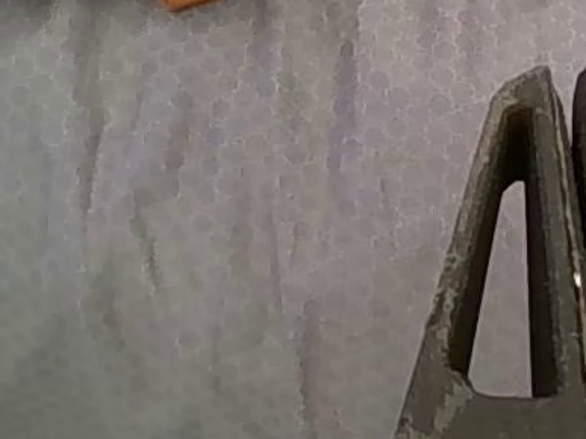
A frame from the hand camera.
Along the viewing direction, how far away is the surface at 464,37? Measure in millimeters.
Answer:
250 mm
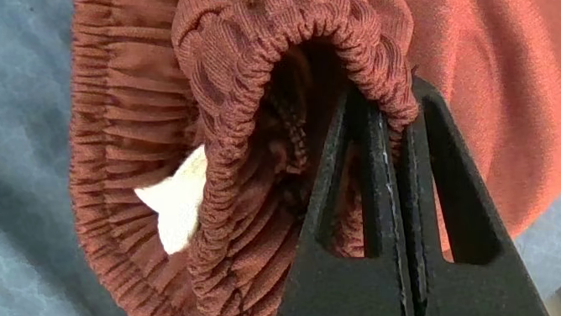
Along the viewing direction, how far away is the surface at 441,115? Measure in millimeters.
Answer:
106 mm
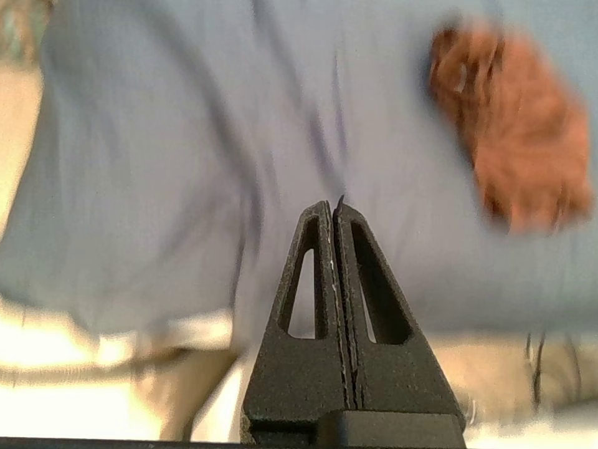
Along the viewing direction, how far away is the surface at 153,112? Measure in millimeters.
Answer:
353 mm
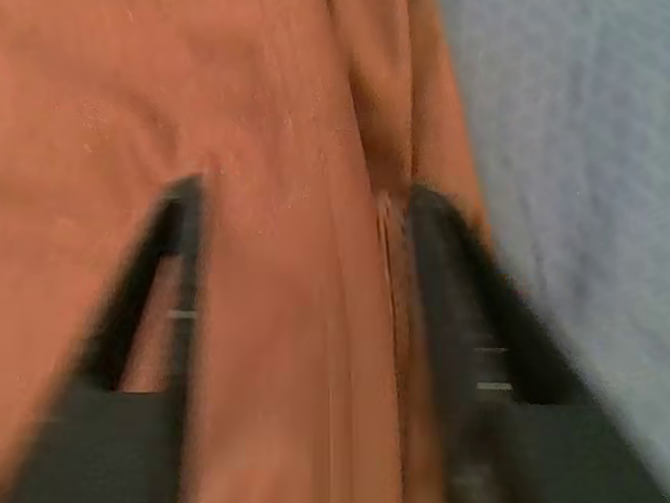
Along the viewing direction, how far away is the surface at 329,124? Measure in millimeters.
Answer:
169 mm
